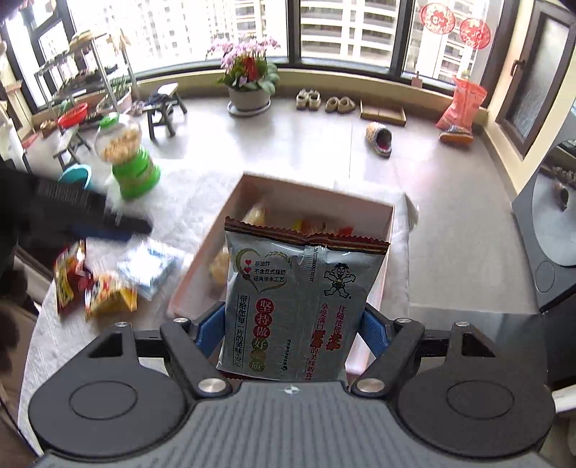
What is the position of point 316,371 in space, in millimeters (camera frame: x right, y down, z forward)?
(12, 60, 115)

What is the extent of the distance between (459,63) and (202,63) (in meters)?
1.823

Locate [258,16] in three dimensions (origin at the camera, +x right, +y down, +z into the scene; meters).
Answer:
(-0.217, -1.487, 1.279)

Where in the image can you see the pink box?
(387,230)

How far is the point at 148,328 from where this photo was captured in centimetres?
28.9

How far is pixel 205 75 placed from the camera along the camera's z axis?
1.557 metres

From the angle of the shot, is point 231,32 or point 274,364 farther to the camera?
point 231,32

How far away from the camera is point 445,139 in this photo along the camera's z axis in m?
1.355

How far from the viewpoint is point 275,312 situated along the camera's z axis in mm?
111

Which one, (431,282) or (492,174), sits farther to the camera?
(492,174)

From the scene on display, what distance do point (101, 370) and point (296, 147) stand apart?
1373mm

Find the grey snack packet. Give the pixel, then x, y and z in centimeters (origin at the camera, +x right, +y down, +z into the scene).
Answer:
(301,306), at (0.4, 2.6, 11.0)

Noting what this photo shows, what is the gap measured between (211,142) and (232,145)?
0.453ft

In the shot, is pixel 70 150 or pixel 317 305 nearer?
pixel 317 305

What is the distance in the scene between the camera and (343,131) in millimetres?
1384

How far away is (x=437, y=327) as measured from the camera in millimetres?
791

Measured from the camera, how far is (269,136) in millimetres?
1373

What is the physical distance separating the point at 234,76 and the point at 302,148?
620mm

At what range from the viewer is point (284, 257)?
0.348 ft
